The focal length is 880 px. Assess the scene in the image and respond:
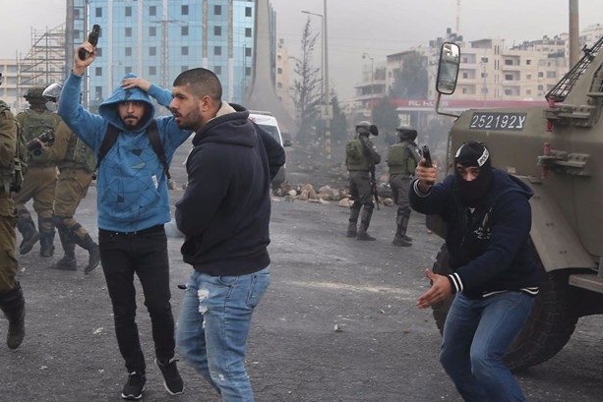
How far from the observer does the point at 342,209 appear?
17.8 meters

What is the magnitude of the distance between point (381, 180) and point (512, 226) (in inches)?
924

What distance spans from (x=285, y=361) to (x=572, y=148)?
2194 millimetres

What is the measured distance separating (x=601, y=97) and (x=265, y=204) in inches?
89.5

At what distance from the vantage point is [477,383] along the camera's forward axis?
452cm

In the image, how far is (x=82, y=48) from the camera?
14.1 feet

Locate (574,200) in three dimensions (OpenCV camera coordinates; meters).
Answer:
(1.53, -0.01, 5.07)

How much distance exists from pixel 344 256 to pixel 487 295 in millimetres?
6717

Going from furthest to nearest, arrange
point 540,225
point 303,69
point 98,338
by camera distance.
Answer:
point 303,69 → point 98,338 → point 540,225

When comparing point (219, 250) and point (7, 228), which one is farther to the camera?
point (7, 228)

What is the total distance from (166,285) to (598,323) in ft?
13.4

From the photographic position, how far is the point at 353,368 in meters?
5.63

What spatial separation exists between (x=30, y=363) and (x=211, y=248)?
226 centimetres

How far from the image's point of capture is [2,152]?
5.03 metres

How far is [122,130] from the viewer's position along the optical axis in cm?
471

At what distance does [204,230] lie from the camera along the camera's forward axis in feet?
12.3

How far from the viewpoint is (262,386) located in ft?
16.9

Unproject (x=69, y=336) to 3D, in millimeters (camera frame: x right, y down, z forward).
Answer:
(-1636, 958, 6132)

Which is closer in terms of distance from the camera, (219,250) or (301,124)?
(219,250)

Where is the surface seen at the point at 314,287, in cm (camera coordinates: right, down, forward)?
(12, 83, 851)

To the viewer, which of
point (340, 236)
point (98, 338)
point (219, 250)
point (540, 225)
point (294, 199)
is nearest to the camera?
point (219, 250)

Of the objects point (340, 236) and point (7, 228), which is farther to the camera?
point (340, 236)

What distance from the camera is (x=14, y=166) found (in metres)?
5.30
